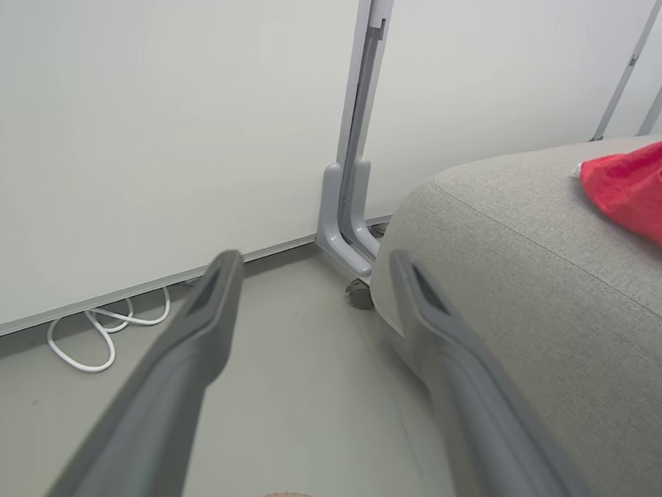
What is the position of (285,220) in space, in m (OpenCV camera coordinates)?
(-0.090, -0.055, 0.776)

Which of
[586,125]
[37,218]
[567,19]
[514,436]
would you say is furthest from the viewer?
[586,125]

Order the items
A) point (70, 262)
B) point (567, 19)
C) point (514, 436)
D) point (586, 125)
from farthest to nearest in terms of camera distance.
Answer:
point (586, 125), point (567, 19), point (70, 262), point (514, 436)

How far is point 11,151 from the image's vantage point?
451 millimetres

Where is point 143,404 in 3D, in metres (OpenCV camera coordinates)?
(-0.030, 0.025, 0.064)

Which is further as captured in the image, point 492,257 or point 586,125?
point 586,125

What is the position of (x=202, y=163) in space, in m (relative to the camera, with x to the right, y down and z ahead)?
(-0.201, -0.134, 0.608)

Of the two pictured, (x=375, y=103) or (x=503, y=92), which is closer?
(x=375, y=103)

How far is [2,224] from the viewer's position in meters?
0.49

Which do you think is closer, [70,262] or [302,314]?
[70,262]

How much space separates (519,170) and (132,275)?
61.3 centimetres

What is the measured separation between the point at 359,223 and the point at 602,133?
1.06 m

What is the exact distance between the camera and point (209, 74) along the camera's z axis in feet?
1.78

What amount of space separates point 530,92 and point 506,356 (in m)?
0.85

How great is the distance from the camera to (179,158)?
58.2cm

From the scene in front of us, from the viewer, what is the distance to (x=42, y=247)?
1.742 ft

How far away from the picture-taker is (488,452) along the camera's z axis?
0.05 m

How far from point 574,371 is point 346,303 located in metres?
0.47

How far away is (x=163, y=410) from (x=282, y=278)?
77.6cm

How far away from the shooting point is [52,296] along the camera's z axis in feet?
1.89

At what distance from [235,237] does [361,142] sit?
0.31m

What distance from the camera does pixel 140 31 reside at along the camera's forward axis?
18.31 inches

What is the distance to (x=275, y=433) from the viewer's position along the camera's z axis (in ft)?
1.83
